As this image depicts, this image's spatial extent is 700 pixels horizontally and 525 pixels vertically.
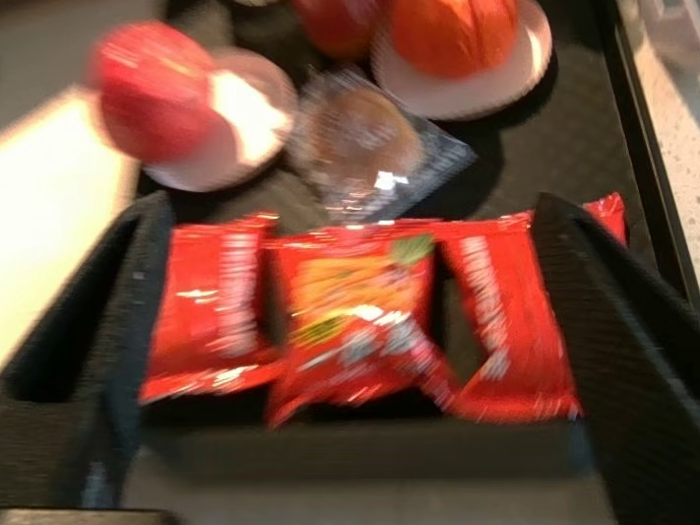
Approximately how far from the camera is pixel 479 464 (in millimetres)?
316

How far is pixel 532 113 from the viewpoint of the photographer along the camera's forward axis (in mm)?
366

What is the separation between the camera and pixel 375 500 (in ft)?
1.044

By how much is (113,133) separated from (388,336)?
216mm

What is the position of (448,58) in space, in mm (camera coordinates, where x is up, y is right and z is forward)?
(117, 56, 366)

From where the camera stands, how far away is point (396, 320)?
0.303m

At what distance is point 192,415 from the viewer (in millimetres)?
348

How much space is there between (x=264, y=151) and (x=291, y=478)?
19.7cm

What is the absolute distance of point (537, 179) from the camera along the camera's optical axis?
35.1 cm

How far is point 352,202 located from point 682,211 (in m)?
0.164

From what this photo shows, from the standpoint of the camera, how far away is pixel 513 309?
0.300 metres

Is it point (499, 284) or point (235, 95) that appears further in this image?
point (235, 95)

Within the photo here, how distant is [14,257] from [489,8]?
1.192 ft

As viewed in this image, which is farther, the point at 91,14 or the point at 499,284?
the point at 91,14

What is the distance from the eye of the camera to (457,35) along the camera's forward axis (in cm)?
35.5

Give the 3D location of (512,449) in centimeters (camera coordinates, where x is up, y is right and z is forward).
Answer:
(-8.8, 7.7, 31.6)

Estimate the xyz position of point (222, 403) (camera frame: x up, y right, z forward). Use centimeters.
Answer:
(-7.5, -6.8, 34.7)

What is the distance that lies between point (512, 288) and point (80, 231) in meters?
0.307

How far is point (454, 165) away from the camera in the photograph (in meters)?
0.347

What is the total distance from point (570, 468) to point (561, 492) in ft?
0.039

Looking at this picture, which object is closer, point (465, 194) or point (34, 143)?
point (465, 194)
